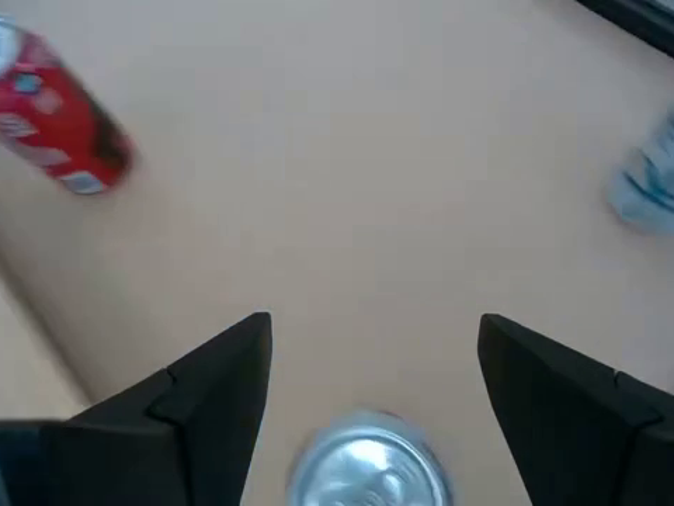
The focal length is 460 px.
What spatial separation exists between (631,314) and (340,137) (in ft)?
0.766

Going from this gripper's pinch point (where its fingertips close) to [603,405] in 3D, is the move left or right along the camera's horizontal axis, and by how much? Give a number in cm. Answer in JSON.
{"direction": "right", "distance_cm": 2.8}

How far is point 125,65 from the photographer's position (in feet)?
1.370

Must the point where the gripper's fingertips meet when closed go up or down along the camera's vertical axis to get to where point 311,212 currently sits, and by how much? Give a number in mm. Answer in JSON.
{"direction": "up", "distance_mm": 48}

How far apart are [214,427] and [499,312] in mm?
251

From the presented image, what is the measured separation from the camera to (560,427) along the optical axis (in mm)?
75

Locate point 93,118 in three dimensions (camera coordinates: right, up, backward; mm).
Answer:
(-160, 88, -298)

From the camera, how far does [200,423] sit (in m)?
0.064

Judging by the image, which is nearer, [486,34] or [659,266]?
[659,266]

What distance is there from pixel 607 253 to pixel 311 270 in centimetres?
19.5

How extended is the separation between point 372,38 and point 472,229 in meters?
0.201

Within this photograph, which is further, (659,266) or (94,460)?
(659,266)

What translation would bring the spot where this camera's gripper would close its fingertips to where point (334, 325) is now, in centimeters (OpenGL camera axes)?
(-1.1, -2.7, -18.7)

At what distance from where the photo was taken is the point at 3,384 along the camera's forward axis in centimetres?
27.0

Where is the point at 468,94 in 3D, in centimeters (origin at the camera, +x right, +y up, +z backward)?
(10.5, 12.6, -36.6)

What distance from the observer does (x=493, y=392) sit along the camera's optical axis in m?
0.099

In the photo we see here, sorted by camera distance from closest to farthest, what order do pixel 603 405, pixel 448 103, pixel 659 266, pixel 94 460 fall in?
pixel 94 460
pixel 603 405
pixel 659 266
pixel 448 103

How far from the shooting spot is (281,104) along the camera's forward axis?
38.0cm

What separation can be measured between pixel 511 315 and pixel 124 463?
275 millimetres

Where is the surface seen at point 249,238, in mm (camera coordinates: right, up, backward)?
(-63, 11, -331)

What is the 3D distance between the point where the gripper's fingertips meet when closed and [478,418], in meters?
0.185

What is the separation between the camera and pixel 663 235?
0.300 metres

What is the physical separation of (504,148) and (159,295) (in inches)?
10.73

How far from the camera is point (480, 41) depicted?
0.389 m

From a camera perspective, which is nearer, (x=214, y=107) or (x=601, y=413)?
(x=601, y=413)

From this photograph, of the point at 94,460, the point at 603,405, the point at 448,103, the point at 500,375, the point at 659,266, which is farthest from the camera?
the point at 448,103

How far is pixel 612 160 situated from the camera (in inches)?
12.93
